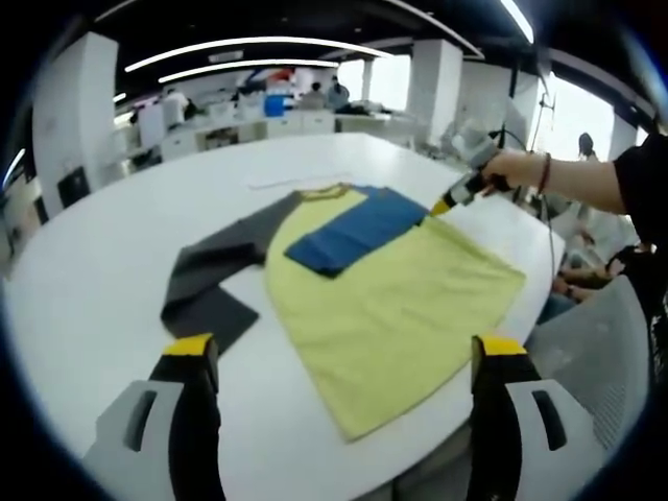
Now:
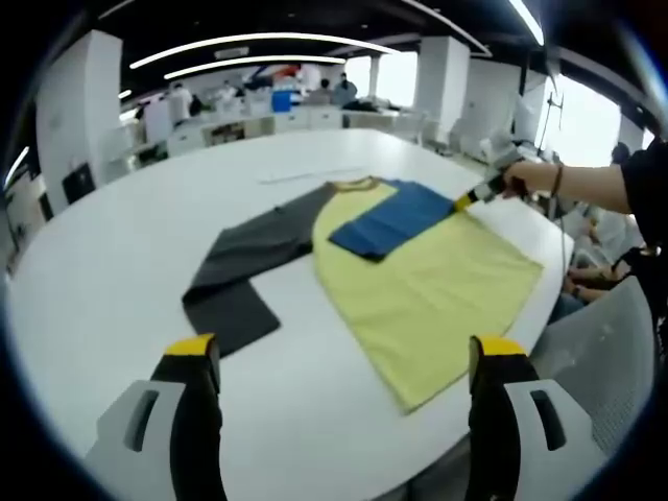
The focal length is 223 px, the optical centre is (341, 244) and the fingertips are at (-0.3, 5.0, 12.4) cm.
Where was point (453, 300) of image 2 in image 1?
[416, 318]
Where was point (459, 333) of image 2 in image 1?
[421, 356]
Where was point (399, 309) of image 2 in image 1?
[353, 330]
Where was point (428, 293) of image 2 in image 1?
[388, 311]
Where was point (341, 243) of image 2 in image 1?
[296, 258]
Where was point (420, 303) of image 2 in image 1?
[377, 323]
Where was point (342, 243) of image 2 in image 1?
[297, 258]
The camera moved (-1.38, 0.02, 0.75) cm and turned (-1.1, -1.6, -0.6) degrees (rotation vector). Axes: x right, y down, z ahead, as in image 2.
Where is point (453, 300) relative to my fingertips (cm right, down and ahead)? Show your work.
Same point in image 1: (416, 318)
Lens distortion: too large to triangulate
Depth by eye ~ 25.0 cm
Right of the camera ~ 14.2 cm
Down from the camera ~ 7.0 cm
From the fingertips = (right, down, depth) - fingertips = (14.2, 7.0, 25.0) - (-0.3, 5.0, 12.4) = (14.5, 2.0, 12.6) cm
Would the fingertips close on that exact spot? no
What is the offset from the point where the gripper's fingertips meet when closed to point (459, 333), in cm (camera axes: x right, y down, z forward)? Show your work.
Same point in image 1: (421, 356)
Lens distortion: too large to triangulate
Depth by eye ~ 21.1 cm
Right of the camera ~ 13.3 cm
Down from the camera ~ 10.0 cm
From the fingertips = (right, down, depth) - fingertips = (13.3, 10.0, 21.1) - (-0.3, 5.0, 12.4) = (13.6, 5.0, 8.7) cm
Would the fingertips close on that exact spot? no
